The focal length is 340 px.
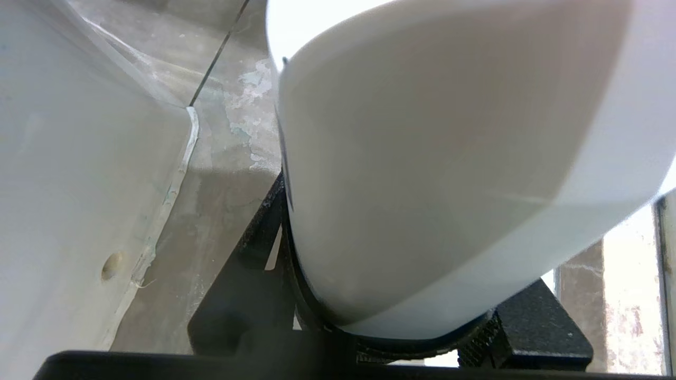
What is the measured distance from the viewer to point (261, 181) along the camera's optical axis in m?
0.277

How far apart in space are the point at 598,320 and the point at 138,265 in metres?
0.324

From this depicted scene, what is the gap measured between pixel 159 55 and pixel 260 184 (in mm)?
150

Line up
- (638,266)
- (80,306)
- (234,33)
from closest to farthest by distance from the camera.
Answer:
(80,306), (638,266), (234,33)

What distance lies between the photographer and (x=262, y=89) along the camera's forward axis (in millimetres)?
304

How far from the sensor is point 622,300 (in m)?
0.243

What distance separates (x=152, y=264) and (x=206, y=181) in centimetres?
7.2

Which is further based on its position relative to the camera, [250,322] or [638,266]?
[638,266]

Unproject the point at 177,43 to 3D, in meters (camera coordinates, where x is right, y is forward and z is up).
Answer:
(-0.147, 0.305, 0.133)

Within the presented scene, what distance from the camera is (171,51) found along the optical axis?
301mm

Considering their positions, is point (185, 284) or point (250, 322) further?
point (185, 284)

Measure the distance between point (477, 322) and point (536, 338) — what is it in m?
0.012

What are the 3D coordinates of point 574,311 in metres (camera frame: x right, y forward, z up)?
(0.163, 0.235, -0.084)

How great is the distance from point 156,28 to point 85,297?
23.6cm

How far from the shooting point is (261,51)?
317 mm

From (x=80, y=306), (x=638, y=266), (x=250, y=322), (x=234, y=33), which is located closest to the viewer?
(x=250, y=322)

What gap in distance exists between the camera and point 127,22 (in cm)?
30.3

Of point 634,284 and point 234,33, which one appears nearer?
point 634,284

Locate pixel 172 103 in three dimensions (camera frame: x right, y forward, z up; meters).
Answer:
(-0.141, 0.286, 0.074)

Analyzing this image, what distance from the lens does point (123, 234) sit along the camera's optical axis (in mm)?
224

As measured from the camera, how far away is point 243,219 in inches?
10.49

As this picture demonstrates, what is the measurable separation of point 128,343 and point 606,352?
32.4cm

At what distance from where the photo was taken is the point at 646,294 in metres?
0.247
